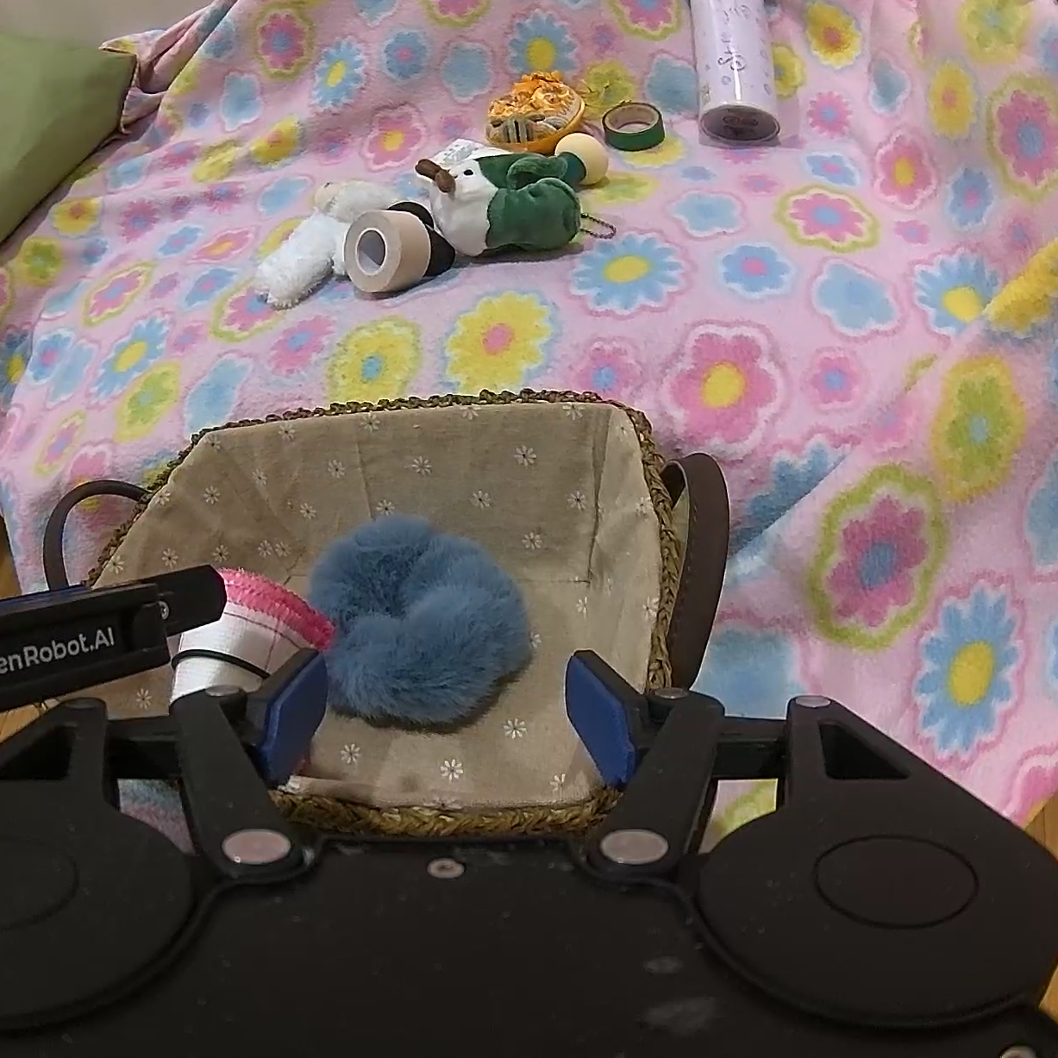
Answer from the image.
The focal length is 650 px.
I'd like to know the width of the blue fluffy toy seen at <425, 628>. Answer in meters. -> The blue fluffy toy seen at <425, 628> is roughly 0.084 meters across.
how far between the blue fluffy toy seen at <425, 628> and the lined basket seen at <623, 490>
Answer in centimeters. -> The blue fluffy toy seen at <425, 628> and the lined basket seen at <623, 490> sit about 9.8 centimeters from each other.
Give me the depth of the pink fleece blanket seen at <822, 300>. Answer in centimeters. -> The pink fleece blanket seen at <822, 300> appears at a camera distance of 26.9 centimeters.
